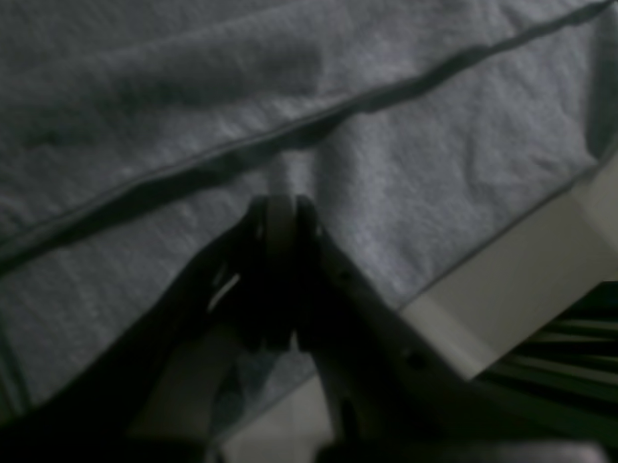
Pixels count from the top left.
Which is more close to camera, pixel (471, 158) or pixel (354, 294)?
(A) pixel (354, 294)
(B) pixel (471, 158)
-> (A)
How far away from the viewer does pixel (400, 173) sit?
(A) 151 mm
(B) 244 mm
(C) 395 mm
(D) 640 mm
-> (A)
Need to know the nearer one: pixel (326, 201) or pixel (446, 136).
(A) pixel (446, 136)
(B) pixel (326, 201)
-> (B)
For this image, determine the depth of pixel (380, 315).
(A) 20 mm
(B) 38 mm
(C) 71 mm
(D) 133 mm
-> (C)
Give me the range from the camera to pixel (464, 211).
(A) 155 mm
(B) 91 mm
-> (A)
